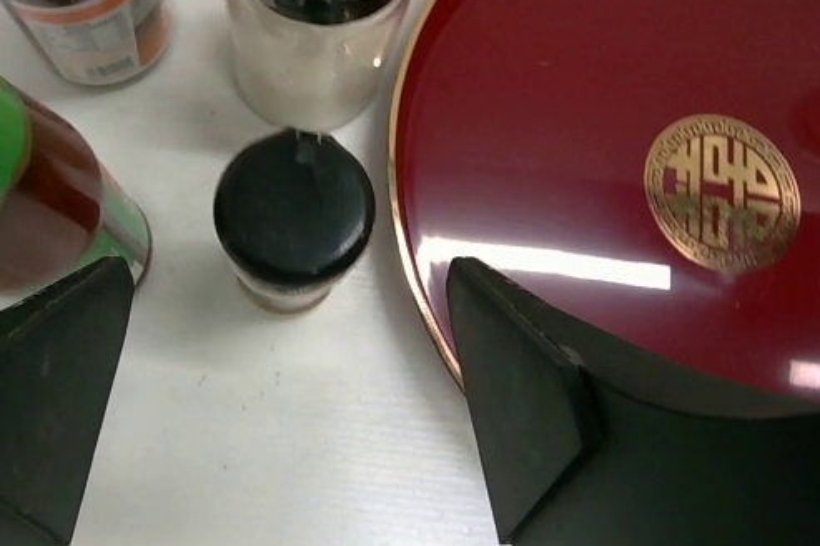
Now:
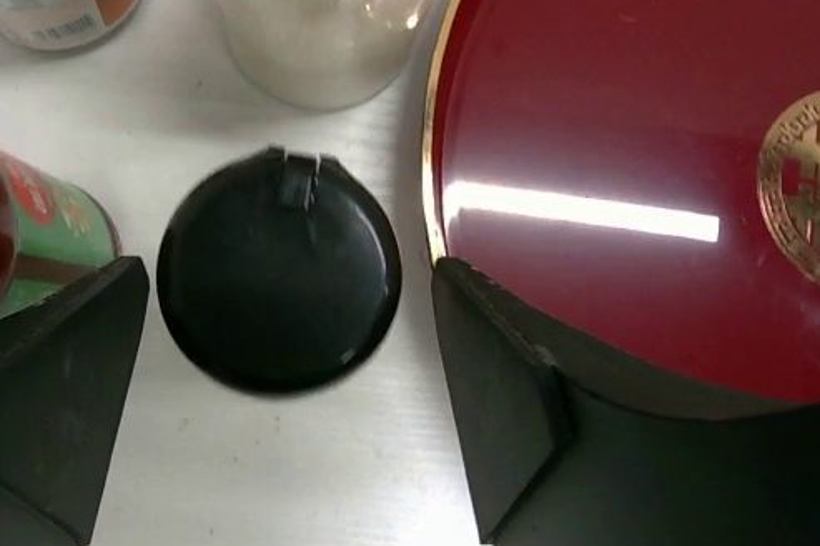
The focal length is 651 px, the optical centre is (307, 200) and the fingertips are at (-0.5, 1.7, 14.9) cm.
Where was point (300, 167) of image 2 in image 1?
[308, 141]
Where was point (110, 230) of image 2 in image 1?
[146, 224]
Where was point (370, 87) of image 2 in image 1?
[346, 112]
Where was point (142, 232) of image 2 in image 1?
[168, 226]
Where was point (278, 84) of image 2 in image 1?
[276, 109]
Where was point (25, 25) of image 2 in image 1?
[81, 64]
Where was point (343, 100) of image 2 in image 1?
[326, 123]
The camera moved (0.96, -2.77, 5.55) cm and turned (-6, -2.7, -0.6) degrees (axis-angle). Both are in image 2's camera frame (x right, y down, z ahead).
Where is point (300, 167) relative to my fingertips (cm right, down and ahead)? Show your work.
Same point in image 1: (308, 141)
Lens distortion: small
With the camera's turn undone = (308, 141) rotated by (6, 2.7, 0.6) degrees = (340, 71)
Disparity in y = 71 - 167 = -96 px
Pixels from centre = 71 - 200 = -129 px
Depth = (focal length * move down - pixels from centre * move ahead) / disparity = (651 * (-2.77) - (-129) * 5.55) / (-96) = (-1803.27 - (-715.95)) / (-96) = -1087.32 / (-96) = 11.3 cm
Right of the camera = (x - centre x) * depth / focal length = (300 - 307) * 11.3 / 651 = -0.1 cm
Down from the camera = (y - centre y) * depth / focal length = (167 - 200) * 11.3 / 651 = -0.6 cm
From the fingertips = (right, down, depth) - fingertips = (-0.1, -0.6, 11.3) - (-0.5, 1.7, 14.9) = (0.4, -2.3, -3.6) cm
Would the fingertips close on that exact spot? no
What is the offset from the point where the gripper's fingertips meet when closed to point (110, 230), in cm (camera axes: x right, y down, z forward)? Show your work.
Same point in image 1: (146, 224)
Lens distortion: small
With the camera's turn undone = (146, 224) rotated by (6, 2.7, 0.6) degrees = (178, 154)
Disparity in y = 154 - 230 = -76 px
Pixels from centre = 154 - 200 = -46 px
Depth = (focal length * move down - pixels from centre * move ahead) / disparity = (651 * (-2.77) - (-46) * 5.55) / (-76) = (-1803.27 - (-255.3)) / (-76) = -1547.97 / (-76) = 20.4 cm
Right of the camera = (x - centre x) * depth / focal length = (110 - 307) * 20.4 / 651 = -6.2 cm
Down from the camera = (y - centre y) * depth / focal length = (230 - 200) * 20.4 / 651 = 0.9 cm
From the fingertips = (right, down, depth) - fingertips = (-6.2, 0.9, 20.4) - (-0.5, 1.7, 14.9) = (-5.7, -0.8, 5.5) cm
Would the fingertips close on that exact spot? no
